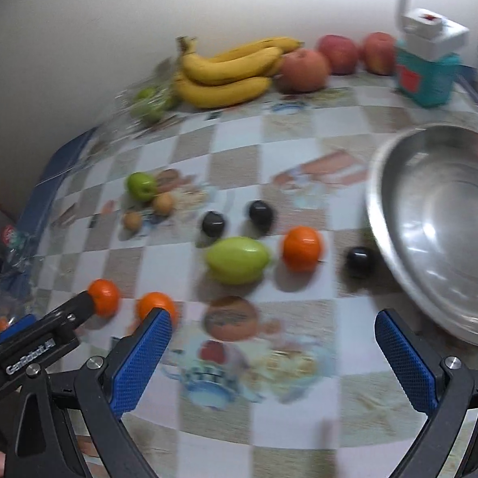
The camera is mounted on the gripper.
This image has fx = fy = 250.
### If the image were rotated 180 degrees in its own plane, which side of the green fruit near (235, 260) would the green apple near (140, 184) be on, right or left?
right

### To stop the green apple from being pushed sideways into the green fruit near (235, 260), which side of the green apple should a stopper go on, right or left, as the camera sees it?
right

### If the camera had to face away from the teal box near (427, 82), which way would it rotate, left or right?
left

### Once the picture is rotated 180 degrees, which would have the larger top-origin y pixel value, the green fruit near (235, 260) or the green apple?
the green apple

